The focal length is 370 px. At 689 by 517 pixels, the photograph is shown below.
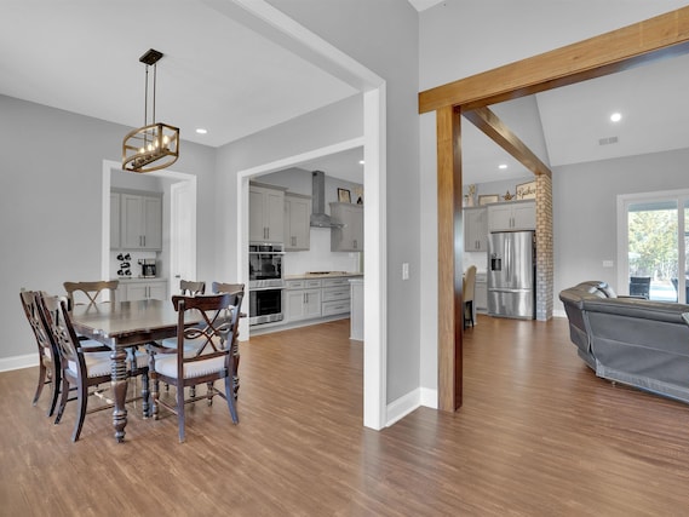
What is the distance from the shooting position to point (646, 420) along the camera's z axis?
266cm

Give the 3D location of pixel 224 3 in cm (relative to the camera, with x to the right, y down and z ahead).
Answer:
(-55, -116, 171)

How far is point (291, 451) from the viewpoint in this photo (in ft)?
7.47

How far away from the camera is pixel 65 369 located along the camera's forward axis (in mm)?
2642

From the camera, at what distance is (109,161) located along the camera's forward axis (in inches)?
187

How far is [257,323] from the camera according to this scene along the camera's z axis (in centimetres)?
566

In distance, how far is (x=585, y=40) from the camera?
230 centimetres

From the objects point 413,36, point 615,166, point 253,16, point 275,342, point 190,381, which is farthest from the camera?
point 615,166

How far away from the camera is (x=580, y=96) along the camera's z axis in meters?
5.72

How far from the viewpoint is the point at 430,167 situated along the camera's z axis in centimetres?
295

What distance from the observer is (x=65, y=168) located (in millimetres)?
4425

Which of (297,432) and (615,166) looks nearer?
(297,432)

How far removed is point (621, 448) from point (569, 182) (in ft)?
20.4

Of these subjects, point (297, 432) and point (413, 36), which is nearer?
point (297, 432)

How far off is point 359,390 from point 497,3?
321cm

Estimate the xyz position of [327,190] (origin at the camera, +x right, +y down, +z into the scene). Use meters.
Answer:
(-0.35, -1.39, 7.67)

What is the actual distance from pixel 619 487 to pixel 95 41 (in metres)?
4.60

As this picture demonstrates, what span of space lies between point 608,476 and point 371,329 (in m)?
1.52

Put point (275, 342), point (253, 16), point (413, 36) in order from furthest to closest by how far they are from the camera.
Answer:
point (275, 342) > point (413, 36) > point (253, 16)

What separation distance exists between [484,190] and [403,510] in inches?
311

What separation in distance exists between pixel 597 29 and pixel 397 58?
1267 mm

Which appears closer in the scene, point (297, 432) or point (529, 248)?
point (297, 432)

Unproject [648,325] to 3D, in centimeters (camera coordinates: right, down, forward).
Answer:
(248, 55, 303)
